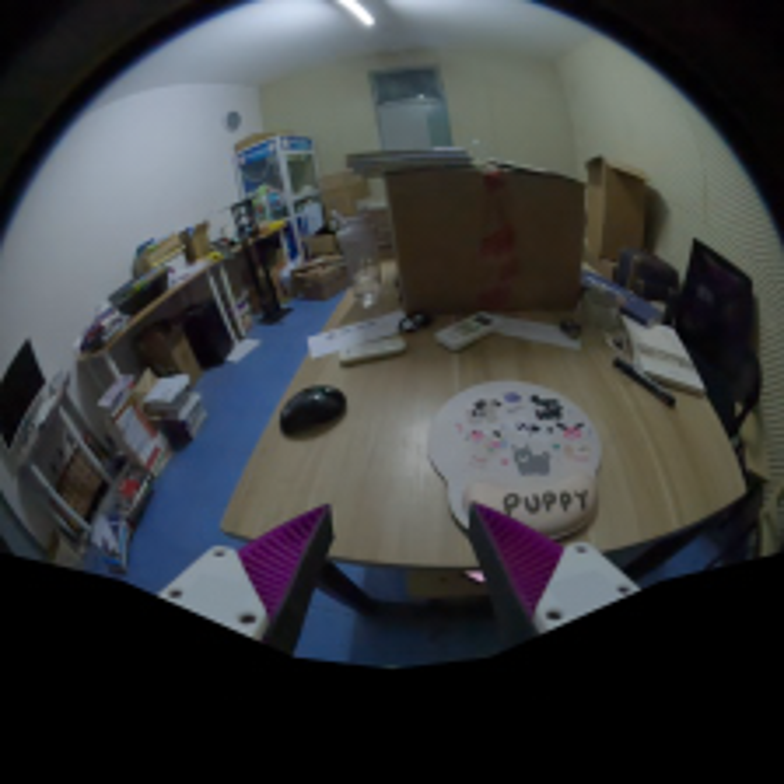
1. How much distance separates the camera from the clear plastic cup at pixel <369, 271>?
Around 68.5 centimetres.
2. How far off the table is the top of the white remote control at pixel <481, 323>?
Its top is 1.9 centimetres up.
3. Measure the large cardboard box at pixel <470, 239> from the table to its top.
I'd say 29.9 centimetres.
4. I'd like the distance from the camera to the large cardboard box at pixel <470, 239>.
52.9 centimetres.
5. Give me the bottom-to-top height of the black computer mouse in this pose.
I'd say 3.5 centimetres.
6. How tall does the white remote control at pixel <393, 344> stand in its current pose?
It's 1.5 centimetres tall.
